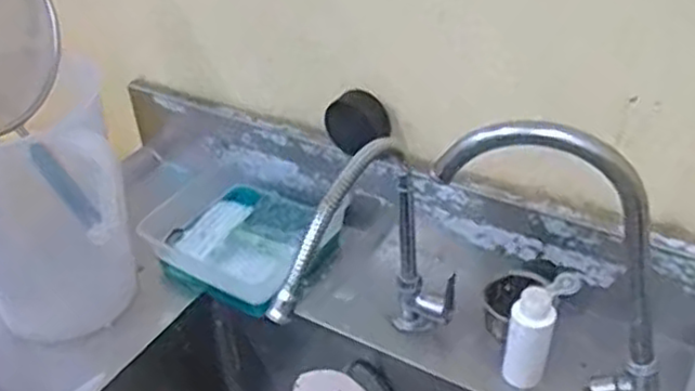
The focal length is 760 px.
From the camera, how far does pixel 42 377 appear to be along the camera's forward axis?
2.650ft

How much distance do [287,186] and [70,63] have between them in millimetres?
311

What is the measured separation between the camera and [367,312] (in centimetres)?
84.8

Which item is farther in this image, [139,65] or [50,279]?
[139,65]

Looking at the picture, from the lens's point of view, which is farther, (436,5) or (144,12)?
(144,12)

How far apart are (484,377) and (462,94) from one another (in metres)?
0.294

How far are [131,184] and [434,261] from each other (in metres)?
0.477

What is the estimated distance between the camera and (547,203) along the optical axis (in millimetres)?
798

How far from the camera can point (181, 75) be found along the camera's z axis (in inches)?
41.82

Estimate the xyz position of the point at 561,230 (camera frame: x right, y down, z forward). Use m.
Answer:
(0.213, 0.036, 0.793)

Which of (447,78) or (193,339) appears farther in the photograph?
(193,339)

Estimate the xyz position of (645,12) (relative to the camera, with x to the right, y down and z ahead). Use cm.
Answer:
(24.8, -15.2, 68.4)

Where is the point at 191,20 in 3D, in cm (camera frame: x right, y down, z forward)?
(-21.1, -23.4, 102.5)

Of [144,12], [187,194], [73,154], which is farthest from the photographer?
[144,12]

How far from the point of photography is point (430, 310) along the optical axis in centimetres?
80.3

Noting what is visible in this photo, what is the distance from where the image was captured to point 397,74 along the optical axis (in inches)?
33.01

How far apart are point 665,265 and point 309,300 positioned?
37.2 cm

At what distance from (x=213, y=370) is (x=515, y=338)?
0.398m

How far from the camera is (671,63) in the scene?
27.46 inches

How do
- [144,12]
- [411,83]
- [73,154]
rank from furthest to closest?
[144,12] > [411,83] > [73,154]

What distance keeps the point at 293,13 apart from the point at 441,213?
0.962 ft

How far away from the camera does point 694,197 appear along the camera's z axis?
732mm

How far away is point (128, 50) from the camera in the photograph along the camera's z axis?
109.0 centimetres
